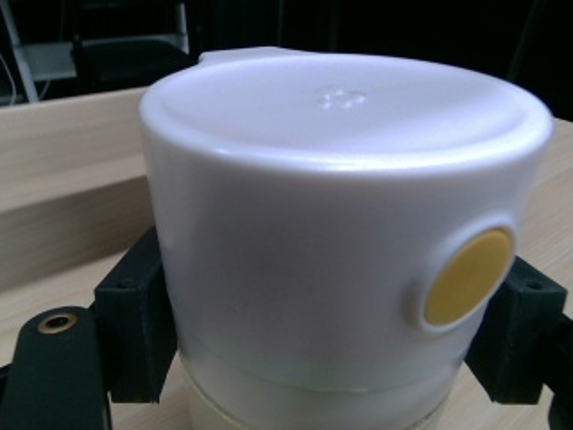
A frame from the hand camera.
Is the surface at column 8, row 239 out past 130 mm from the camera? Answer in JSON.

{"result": true}

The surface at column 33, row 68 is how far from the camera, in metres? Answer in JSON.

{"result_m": 1.805}

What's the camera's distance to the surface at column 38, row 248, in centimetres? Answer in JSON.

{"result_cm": 32.0}

